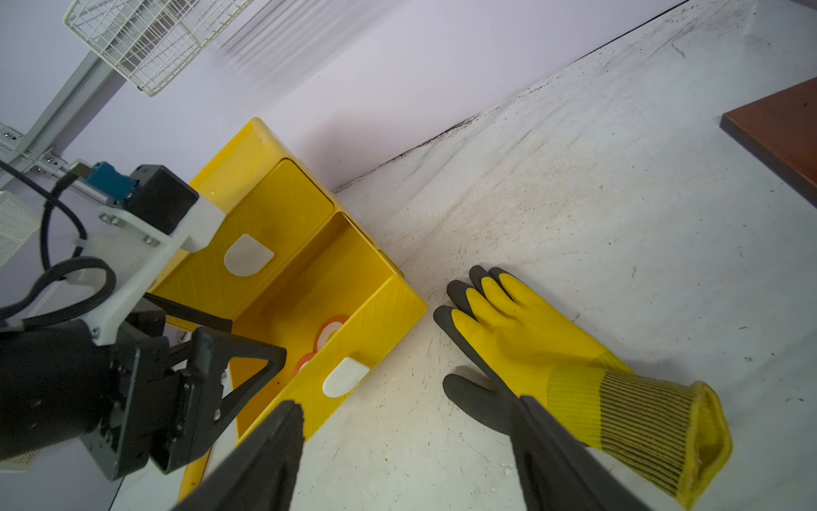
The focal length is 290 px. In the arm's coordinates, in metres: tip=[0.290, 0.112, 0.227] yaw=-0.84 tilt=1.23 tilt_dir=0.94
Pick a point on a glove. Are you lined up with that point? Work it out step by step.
Glove: at (651, 421)
Going straight down, the gripper lands at: (537, 472)
Error right in the image: about 0.084 m
Error up in the image: about 0.019 m
Image right, in the arm's axes = (cos(yaw), sin(yaw)) = (cos(-0.84), sin(-0.84)) = (0.667, -0.745)
Image up, in the arm's axes = (-sin(yaw), cos(yaw)) = (0.745, 0.667)
Move = error right * image right + error up * image up = 0.084 * (0.667, -0.745) + 0.019 * (0.745, 0.667) = (0.070, -0.050) m
Target = tip + move = (0.290, 0.112) + (0.070, -0.050) = (0.360, 0.062) m
Distance to move = sqrt(0.070^2 + (-0.050)^2) = 0.086 m
Lined up (within 0.02 m)? 0.086 >= 0.02, so no
